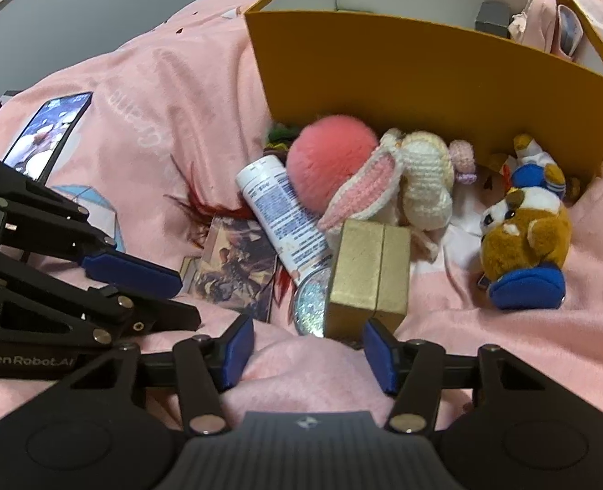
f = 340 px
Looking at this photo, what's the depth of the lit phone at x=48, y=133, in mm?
Roughly 261mm.
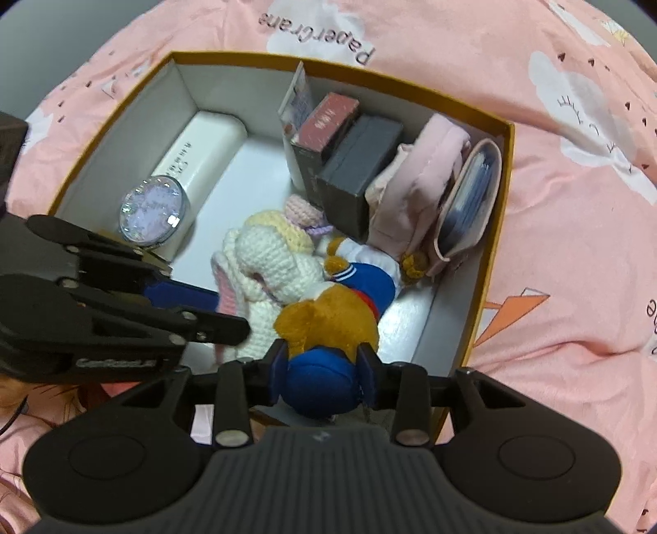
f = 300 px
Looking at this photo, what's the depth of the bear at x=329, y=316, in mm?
Roughly 142mm.
